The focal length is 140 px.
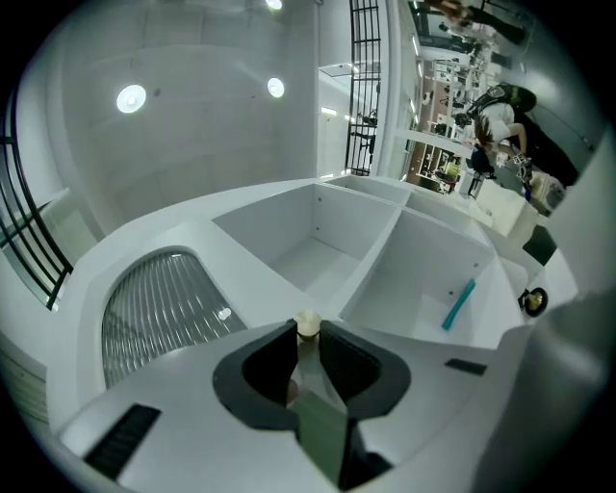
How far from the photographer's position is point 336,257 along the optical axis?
1.884ft

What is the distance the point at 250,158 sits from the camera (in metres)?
3.835

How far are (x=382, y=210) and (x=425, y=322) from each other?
0.375 meters

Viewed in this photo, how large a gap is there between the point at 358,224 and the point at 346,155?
563.4 cm

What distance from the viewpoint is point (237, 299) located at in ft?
0.454

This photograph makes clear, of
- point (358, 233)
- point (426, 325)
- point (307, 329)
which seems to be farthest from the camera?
point (358, 233)

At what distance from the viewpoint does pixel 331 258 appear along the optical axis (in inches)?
22.50

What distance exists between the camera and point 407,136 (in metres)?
3.005

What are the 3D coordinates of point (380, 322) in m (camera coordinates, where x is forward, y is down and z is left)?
(0.362, 0.212, -0.207)

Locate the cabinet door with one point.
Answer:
(160, 307)

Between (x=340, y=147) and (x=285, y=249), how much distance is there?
5870 mm

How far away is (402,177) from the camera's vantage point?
4.844 m

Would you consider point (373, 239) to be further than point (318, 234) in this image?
No

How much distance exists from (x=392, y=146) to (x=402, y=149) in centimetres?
102.7

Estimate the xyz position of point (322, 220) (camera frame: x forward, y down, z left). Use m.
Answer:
(0.594, -0.115, -0.063)

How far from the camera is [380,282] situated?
470 millimetres

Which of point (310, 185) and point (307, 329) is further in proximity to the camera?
point (310, 185)

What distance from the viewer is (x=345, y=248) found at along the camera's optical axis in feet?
1.937
